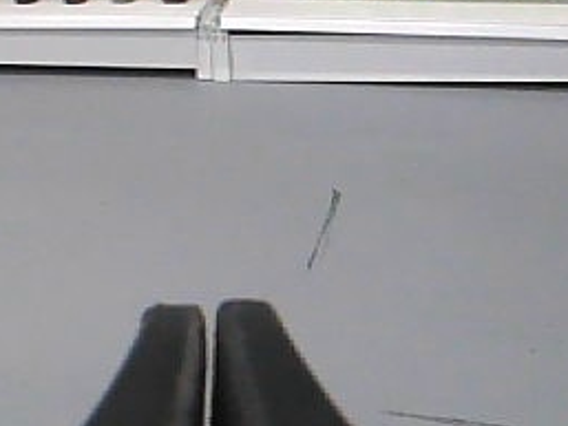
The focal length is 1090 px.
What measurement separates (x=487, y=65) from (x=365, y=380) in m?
1.105

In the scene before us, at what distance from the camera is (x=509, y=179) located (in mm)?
2135

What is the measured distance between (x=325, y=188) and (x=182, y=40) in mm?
665

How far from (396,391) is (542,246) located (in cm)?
48.4

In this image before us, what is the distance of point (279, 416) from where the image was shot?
0.306 ft

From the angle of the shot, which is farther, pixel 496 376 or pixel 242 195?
pixel 242 195

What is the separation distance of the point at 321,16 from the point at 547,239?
85.7 centimetres

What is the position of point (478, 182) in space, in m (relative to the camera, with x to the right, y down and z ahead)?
(0.369, -0.060, 2.130)

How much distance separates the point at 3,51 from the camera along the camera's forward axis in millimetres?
2663

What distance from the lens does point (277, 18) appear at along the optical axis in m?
2.543

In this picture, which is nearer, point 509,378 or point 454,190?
point 509,378

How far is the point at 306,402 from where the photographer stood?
97 mm

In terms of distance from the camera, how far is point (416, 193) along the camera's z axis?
2102 mm

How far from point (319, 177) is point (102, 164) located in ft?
1.478

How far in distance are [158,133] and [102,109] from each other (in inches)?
7.94

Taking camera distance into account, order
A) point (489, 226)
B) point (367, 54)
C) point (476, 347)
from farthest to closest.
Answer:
point (367, 54) > point (489, 226) > point (476, 347)

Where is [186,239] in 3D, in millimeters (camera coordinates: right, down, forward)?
(-176, 49, 1967)

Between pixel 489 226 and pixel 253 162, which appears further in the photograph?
pixel 253 162

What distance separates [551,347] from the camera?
1.672 metres

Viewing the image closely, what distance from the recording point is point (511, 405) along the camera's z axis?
5.114 ft

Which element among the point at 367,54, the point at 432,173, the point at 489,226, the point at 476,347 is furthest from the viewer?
the point at 367,54

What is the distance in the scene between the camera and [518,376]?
161.6cm

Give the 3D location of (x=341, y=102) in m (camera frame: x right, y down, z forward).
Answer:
(0.128, -0.250, 2.479)
